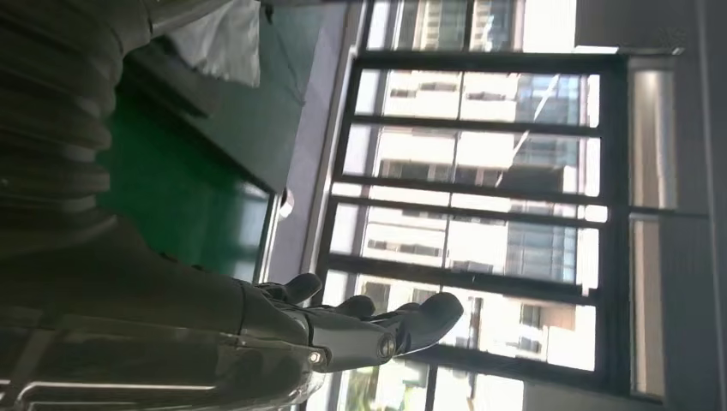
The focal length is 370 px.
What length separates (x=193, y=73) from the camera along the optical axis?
13.94 inches

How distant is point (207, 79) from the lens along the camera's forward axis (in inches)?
14.79
